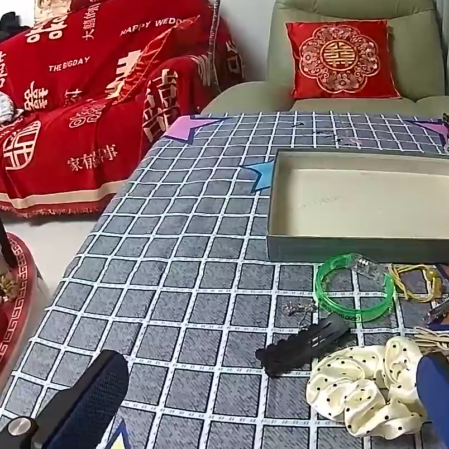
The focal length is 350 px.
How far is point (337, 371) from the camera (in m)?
0.24
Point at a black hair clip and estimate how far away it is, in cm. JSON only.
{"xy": [303, 347], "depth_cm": 27.7}
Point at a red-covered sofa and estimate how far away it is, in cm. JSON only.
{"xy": [55, 96], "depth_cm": 150.9}
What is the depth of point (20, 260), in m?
0.70
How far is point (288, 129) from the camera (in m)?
0.64
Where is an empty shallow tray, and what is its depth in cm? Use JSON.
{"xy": [390, 244], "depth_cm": 33.2}
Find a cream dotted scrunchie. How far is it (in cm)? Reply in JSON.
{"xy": [370, 392], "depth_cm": 20.3}
